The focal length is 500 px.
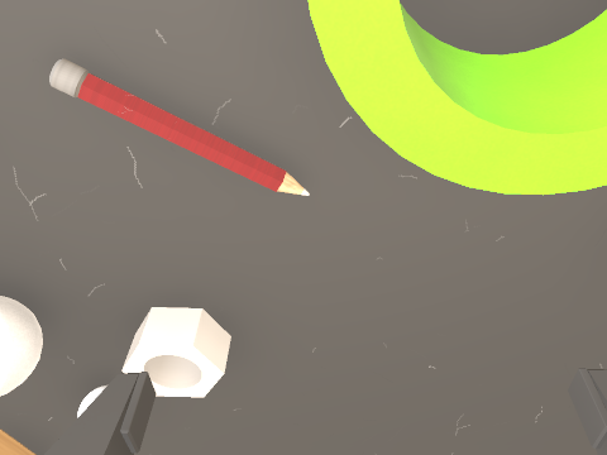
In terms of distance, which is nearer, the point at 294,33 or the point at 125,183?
the point at 294,33

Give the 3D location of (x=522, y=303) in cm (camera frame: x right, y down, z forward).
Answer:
(9.6, 3.4, 21.5)

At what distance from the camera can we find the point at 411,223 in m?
0.19

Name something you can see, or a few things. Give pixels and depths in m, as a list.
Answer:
- pencil (170, 127): 0.158 m
- nut (182, 340): 0.210 m

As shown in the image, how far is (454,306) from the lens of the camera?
0.22m

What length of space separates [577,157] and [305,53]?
8.1 cm

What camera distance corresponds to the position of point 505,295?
21.2 cm

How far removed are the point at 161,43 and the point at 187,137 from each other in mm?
28

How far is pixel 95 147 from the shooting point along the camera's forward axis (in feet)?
0.57

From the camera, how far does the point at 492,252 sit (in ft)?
0.65

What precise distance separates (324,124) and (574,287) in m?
0.13

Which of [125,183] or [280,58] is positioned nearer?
[280,58]

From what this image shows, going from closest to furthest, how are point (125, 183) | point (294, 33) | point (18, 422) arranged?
1. point (294, 33)
2. point (125, 183)
3. point (18, 422)

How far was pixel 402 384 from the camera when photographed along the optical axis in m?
0.26

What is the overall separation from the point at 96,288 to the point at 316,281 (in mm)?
94

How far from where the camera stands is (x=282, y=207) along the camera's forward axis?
0.19 m

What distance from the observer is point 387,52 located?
0.328 ft

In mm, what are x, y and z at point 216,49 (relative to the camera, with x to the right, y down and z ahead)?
(-26, -53, 150)
